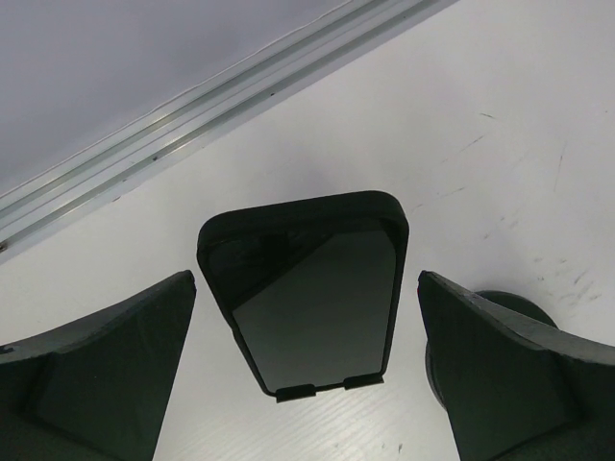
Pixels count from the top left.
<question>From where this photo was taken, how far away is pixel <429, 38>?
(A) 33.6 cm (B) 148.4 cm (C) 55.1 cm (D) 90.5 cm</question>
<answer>(A)</answer>
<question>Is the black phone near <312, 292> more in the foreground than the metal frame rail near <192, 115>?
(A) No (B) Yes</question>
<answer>(B)</answer>
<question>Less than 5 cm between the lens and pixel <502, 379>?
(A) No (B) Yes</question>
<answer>(A)</answer>
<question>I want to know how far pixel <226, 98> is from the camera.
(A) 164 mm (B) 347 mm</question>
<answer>(B)</answer>
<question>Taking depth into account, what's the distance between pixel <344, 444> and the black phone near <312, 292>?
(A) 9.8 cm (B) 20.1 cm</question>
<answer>(B)</answer>
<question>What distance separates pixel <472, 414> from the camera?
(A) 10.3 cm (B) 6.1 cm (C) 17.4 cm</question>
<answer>(A)</answer>
